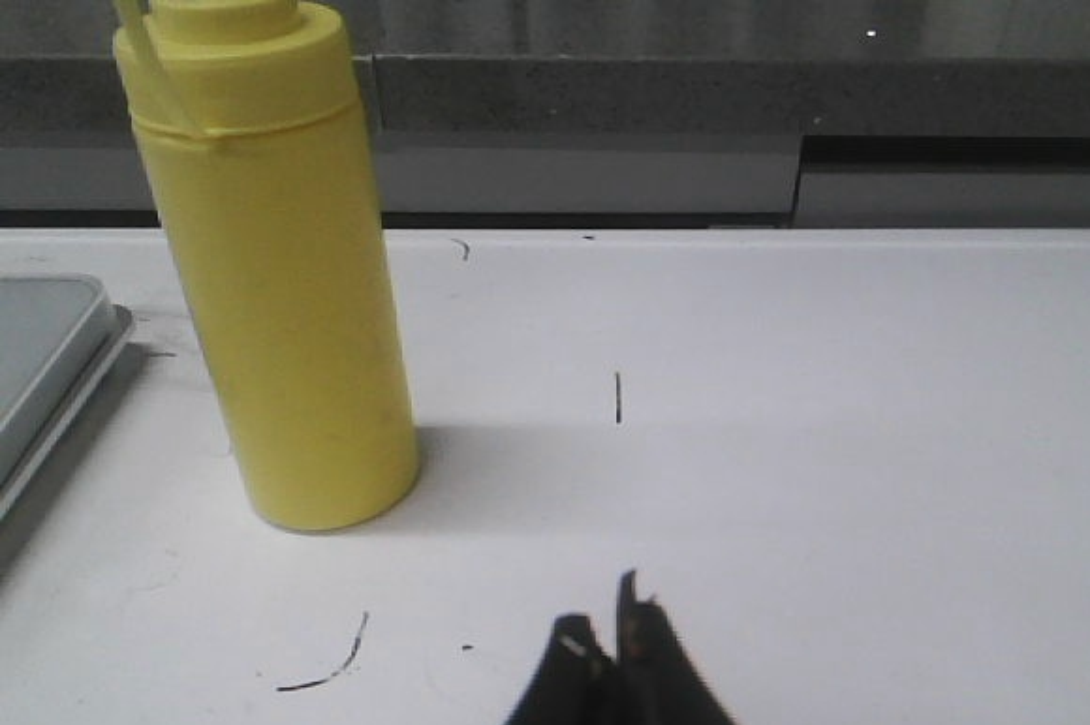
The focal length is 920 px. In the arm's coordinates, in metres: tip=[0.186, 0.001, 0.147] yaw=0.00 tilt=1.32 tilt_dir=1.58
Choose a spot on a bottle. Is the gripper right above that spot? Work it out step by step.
Bottle: at (282, 282)
Going straight down, the gripper lands: below the image
Offset right in the image ≈ -0.094 m
Offset up in the image ≈ 0.165 m
Image right, in the arm's axes = (cos(yaw), sin(yaw)) = (cos(0.00), sin(0.00)) = (1.000, 0.000)
Image up, in the arm's axes = (-sin(yaw), cos(yaw)) = (0.000, 1.000)
Move = offset right · image right + offset up · image up = -0.094 · (1.000, 0.000) + 0.165 · (0.000, 1.000) = (-0.094, 0.165) m
New position = tip + move = (0.186, 0.001) + (-0.094, 0.165) = (0.092, 0.166) m
Distance to move = √((-0.094)² + 0.165²) = 0.190 m
Lined up (within 0.02 m)? 0.190 ≥ 0.02, so no
